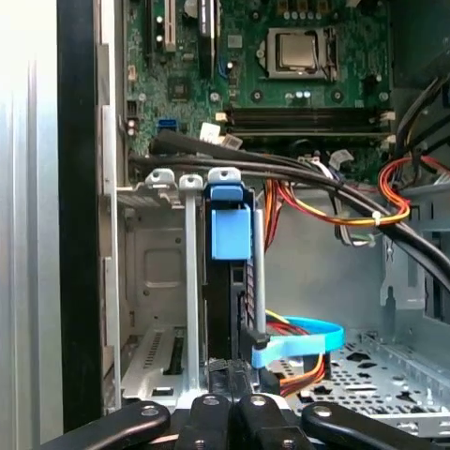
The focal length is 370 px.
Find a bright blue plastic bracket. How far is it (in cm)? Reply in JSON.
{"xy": [327, 337], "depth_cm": 17.3}
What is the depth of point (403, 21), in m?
0.332
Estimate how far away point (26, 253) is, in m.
0.350
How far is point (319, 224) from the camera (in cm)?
35.8
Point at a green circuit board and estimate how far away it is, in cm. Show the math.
Location: (166, 88)
Endpoints: (127, 76), (390, 74)
Span in the image = √((390 − 127)² + (76 − 74)²) = 263 px
Real span ≈ 24.3 cm
Depth = focal length × real span / span in the image = 370 × 24.3 / 263 = 34.2 cm
